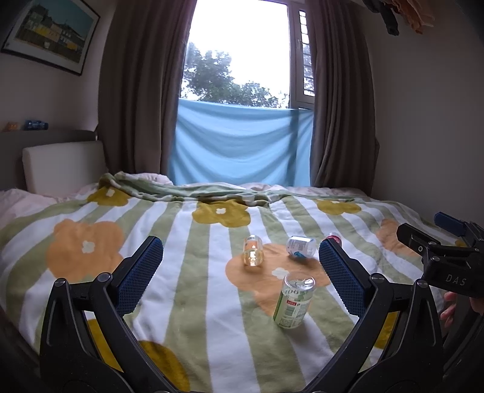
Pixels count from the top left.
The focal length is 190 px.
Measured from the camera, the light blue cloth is 53 inches away.
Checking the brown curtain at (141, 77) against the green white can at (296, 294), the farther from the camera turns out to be the brown curtain.
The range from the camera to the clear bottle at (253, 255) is 19 inches.
